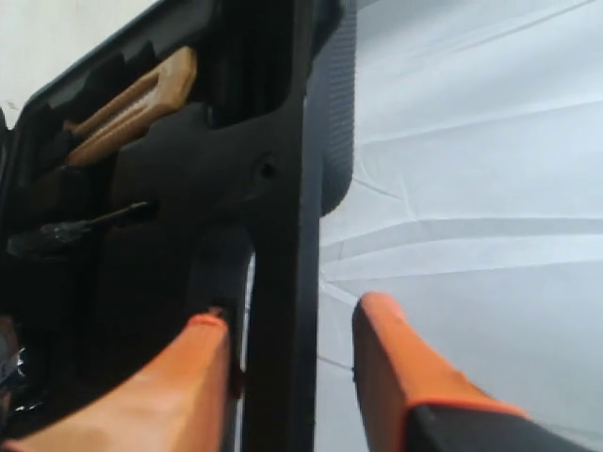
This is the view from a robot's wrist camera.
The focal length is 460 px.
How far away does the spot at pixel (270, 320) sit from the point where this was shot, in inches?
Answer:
4.1 in
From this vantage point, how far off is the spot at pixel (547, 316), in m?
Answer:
0.380 m
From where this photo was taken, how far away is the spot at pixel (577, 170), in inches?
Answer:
15.5 in
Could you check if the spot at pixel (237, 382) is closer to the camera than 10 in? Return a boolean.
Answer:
true
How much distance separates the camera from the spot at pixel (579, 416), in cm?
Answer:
34.9 cm
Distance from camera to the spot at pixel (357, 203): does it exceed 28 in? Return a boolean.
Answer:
false
